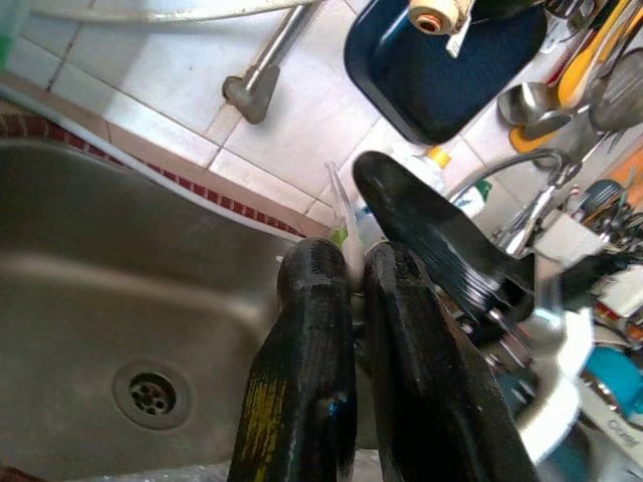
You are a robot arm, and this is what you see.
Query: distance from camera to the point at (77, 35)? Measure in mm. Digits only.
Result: 388
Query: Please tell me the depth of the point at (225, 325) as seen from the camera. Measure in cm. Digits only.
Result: 56.2
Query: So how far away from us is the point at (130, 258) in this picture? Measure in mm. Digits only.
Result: 466
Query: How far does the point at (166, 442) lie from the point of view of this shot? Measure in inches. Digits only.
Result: 15.1
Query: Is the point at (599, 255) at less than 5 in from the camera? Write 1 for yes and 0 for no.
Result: 0
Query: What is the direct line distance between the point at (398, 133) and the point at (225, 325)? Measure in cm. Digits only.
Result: 40.4
